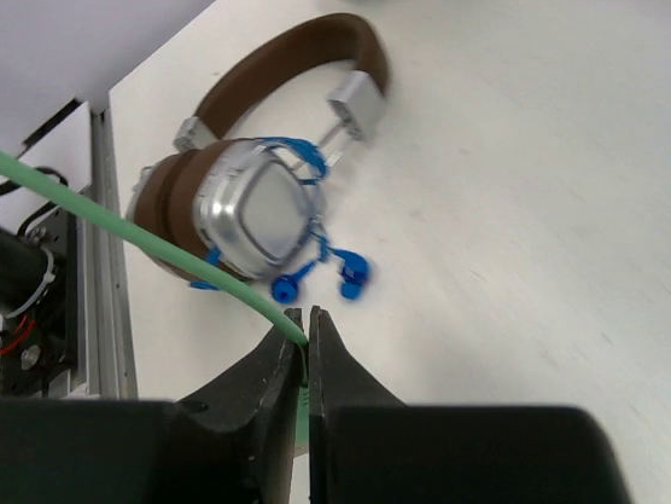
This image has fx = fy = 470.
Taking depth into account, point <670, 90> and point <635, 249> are 3.5 inches apart.
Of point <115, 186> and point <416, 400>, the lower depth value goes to point <416, 400>.
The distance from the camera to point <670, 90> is 9.0 inches.
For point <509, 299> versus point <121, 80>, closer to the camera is point <509, 299>.
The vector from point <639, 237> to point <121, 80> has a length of 24.4 inches.
